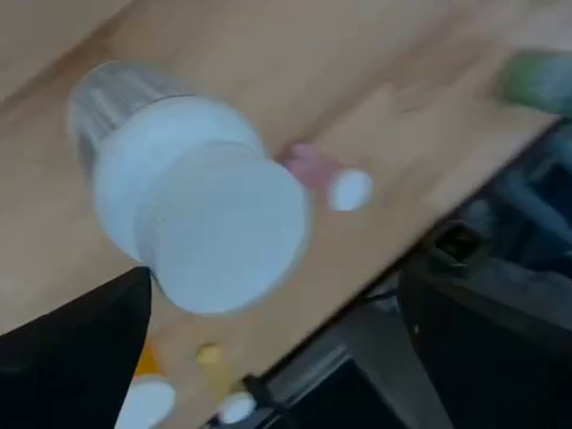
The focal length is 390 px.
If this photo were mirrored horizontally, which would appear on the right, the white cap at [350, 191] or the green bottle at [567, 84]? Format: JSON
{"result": "the white cap"}

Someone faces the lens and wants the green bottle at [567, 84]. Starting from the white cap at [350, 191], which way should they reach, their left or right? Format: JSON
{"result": "left"}

